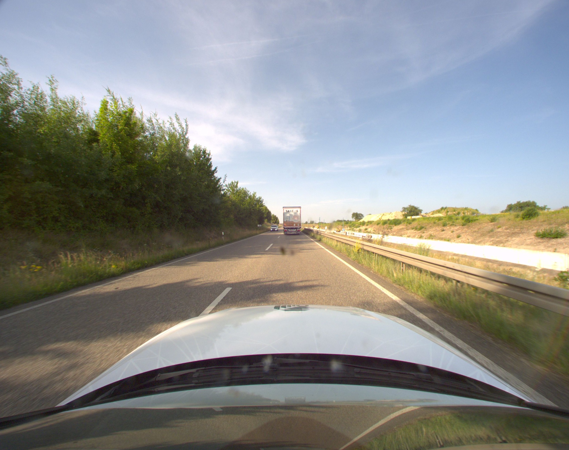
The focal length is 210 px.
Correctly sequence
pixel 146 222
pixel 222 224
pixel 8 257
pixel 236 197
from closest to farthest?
1. pixel 8 257
2. pixel 146 222
3. pixel 222 224
4. pixel 236 197

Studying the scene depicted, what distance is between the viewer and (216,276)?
6.47 metres

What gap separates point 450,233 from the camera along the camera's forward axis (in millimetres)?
55811

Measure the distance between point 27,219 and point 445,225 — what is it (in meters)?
78.2

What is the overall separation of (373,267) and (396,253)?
0.98m

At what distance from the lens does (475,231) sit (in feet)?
164

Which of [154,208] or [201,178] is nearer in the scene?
[154,208]

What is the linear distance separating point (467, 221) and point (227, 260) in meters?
69.1

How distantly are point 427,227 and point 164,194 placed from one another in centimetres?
7563

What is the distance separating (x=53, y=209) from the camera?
8997 mm

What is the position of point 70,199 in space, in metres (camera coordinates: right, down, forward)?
(-9.63, -1.06, 9.39)

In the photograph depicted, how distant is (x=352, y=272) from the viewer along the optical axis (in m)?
6.70

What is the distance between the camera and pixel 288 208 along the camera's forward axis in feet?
97.6

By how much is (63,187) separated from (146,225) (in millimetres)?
5129

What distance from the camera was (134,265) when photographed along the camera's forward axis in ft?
25.6

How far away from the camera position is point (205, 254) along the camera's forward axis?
11.9 m

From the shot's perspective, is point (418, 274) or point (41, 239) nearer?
point (418, 274)

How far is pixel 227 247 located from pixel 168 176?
6875 millimetres

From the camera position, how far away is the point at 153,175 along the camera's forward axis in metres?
14.2

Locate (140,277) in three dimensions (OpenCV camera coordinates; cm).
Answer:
(-457, 164, 657)

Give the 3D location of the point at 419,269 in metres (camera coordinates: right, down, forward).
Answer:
(3.38, 1.15, 5.49)

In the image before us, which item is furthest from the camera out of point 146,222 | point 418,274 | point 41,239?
point 146,222

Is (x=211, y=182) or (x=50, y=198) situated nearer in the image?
(x=50, y=198)
